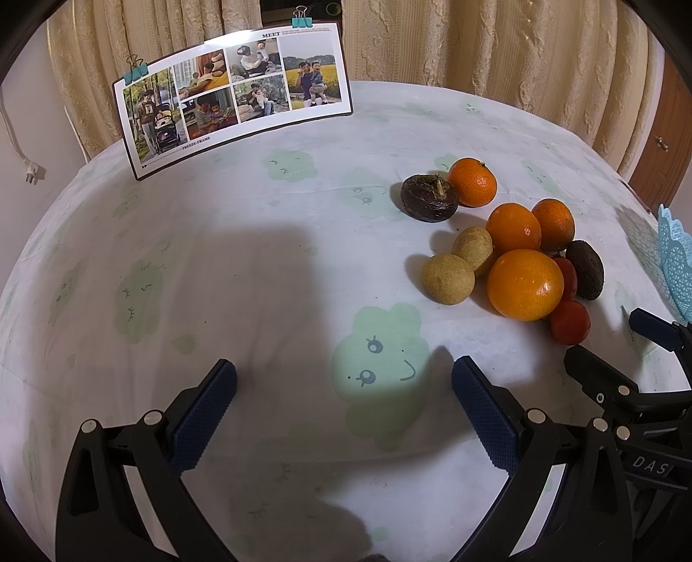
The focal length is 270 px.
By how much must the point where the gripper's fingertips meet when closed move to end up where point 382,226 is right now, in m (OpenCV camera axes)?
(0.025, -0.072, 0.036)

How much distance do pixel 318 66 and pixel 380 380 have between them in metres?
0.351

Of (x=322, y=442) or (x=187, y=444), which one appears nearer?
(x=187, y=444)

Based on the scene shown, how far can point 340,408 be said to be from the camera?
0.340 feet

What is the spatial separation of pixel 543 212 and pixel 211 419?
0.731 feet

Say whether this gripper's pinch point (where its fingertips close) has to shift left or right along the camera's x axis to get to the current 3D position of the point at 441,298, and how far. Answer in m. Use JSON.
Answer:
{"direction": "right", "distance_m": 0.049}

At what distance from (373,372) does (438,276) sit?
0.181ft

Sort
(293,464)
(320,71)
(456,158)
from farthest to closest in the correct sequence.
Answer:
(320,71), (456,158), (293,464)

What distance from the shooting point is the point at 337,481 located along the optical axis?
0.279ft

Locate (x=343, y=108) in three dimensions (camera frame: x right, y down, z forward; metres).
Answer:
(0.000, -0.234, 0.296)

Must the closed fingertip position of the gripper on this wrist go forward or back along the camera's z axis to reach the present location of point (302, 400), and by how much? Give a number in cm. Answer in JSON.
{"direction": "back", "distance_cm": 2.5}

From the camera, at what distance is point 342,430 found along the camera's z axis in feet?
0.322

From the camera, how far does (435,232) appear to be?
165mm

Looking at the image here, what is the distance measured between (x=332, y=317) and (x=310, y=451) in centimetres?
6.4

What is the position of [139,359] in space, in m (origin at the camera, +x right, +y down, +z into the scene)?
(-0.114, 0.042, 0.113)

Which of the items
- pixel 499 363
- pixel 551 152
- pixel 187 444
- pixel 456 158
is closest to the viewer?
pixel 187 444

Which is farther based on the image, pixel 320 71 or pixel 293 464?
pixel 320 71

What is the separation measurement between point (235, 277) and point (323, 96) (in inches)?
10.82

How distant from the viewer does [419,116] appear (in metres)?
0.302

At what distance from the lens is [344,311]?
13.1 cm

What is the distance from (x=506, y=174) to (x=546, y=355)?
19.2 cm

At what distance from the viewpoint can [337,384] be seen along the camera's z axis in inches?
4.32

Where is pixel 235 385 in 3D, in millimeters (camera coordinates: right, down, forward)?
(-48, 45, 106)

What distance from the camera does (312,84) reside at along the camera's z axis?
0.264 meters

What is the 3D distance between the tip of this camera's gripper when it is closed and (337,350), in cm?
1.3

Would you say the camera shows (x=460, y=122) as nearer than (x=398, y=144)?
No

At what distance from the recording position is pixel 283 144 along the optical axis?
0.250 metres
